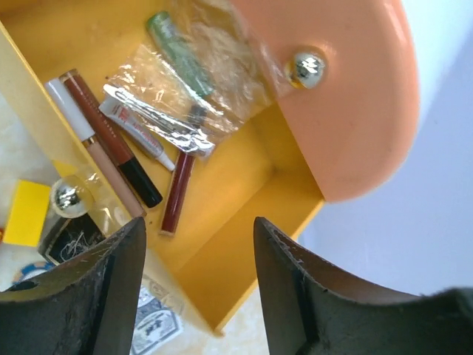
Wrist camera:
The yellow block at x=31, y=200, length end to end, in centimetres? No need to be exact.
5cm
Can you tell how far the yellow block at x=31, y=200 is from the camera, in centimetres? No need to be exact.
25cm
